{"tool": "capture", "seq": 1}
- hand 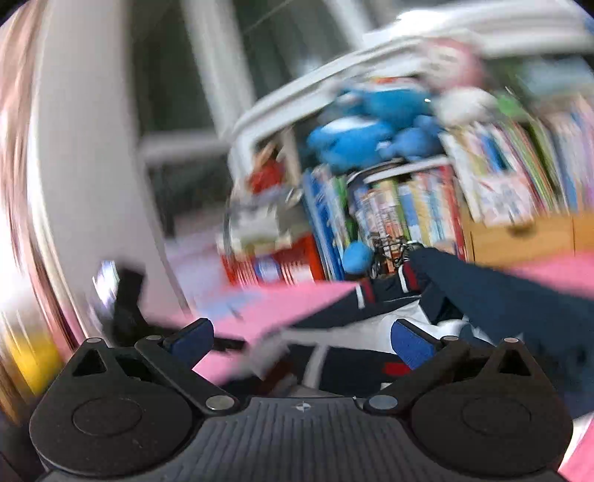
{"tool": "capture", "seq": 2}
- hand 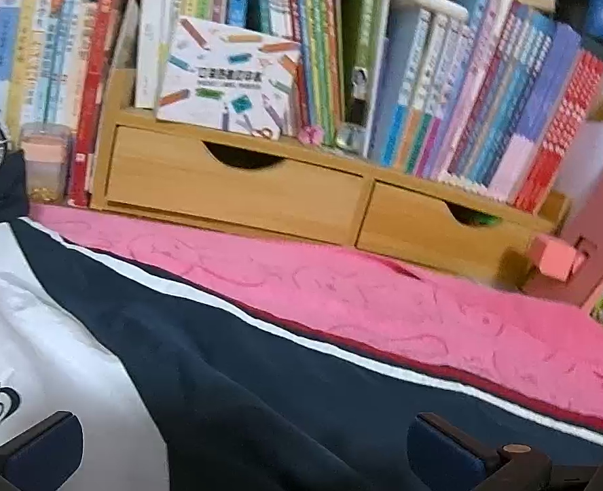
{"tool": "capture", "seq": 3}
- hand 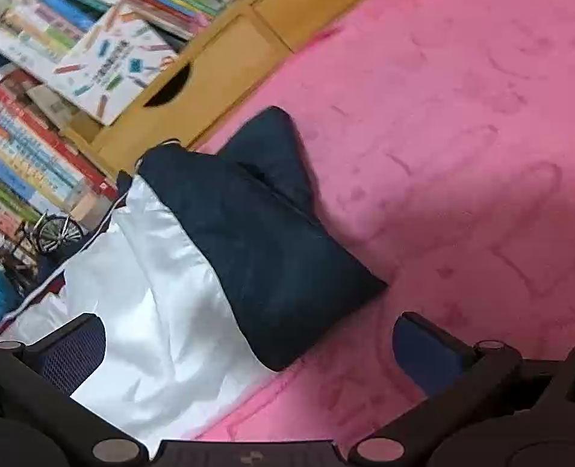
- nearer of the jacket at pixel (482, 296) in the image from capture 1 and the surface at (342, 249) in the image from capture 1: the jacket at pixel (482, 296) in the image from capture 1
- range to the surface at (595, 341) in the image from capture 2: 387mm
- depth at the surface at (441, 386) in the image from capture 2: 269mm
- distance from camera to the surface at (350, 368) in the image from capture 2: 259mm
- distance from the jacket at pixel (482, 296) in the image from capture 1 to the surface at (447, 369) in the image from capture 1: 315mm
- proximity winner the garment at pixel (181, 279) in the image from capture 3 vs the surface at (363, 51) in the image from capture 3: the garment at pixel (181, 279) in the image from capture 3
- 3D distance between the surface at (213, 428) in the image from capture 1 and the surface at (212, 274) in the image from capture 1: 866mm
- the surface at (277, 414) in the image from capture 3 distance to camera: 169mm
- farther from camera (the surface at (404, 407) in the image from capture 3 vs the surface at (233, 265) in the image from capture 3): the surface at (233, 265) in the image from capture 3
